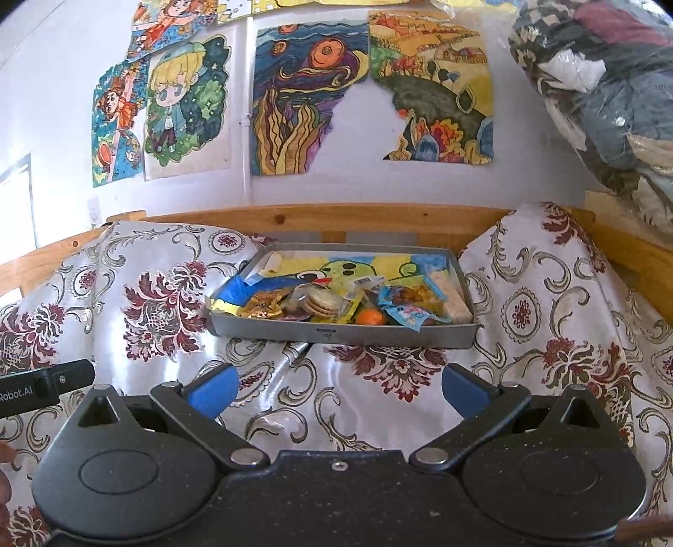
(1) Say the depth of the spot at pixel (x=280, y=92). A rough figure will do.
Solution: approximately 583mm
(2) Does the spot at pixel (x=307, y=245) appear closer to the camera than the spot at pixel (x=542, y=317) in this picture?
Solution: no
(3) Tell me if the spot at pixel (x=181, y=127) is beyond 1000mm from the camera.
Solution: no
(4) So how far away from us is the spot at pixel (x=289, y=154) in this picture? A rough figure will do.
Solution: approximately 631mm
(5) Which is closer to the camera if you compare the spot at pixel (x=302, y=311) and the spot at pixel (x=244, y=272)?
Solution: the spot at pixel (x=302, y=311)
